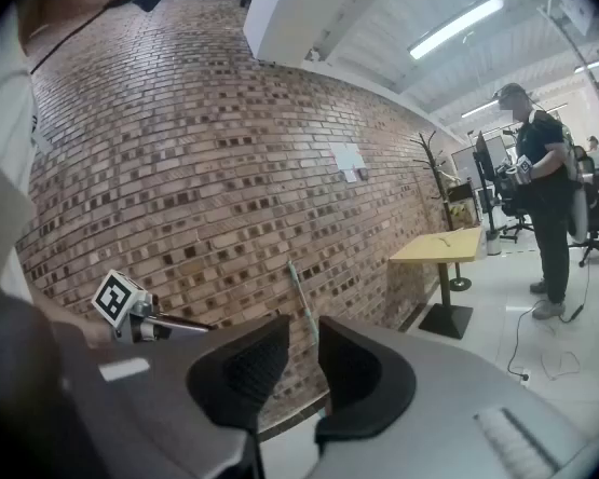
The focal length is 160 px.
From the camera, the spot at pixel (432, 282) is more distant than the spot at pixel (255, 227) by 76.2 cm.
The distance of the spot at pixel (314, 144) from the spot at pixel (432, 282) is about 190.8 cm.
In this image, the depth of the spot at pixel (314, 144) is roughly 96.9 cm.
